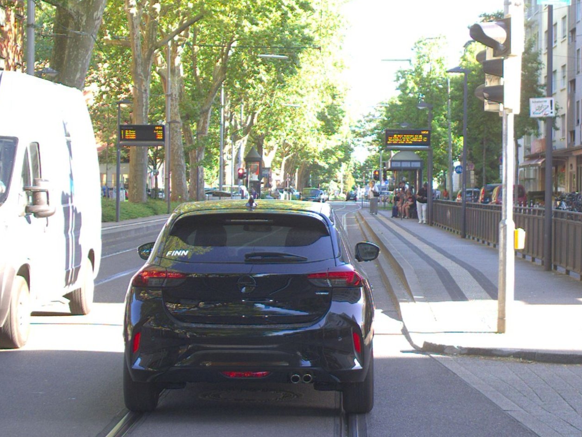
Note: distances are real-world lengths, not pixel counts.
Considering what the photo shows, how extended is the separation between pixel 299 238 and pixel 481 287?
1136 centimetres

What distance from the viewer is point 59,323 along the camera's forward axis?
1745 centimetres

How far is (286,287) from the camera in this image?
9945 millimetres

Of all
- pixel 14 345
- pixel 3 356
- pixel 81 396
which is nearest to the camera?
pixel 81 396

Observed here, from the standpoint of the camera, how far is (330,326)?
32.9ft

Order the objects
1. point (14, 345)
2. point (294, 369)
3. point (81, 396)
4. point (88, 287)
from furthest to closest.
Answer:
point (88, 287) > point (14, 345) > point (81, 396) > point (294, 369)

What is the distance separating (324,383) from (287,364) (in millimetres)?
357

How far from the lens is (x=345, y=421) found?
1057cm

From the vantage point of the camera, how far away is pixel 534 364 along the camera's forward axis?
13689mm

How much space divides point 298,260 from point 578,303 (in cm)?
977

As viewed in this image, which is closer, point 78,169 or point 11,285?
point 11,285

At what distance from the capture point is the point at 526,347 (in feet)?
46.8

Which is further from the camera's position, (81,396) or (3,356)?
(3,356)

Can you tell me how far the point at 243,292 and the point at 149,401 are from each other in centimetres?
96

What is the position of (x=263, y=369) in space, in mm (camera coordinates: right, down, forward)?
(-175, 935, 9897)

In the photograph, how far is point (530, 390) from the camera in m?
12.0

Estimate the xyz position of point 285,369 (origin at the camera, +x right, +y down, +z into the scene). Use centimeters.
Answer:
(-4, 94, 992)

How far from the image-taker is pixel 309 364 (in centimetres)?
992

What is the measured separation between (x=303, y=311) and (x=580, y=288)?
11.7 meters

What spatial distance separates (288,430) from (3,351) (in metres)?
5.20

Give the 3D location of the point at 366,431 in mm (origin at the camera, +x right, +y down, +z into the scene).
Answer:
(485, 1362, 10197)

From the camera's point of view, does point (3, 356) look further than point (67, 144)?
No

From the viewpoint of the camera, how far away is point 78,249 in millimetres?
16871
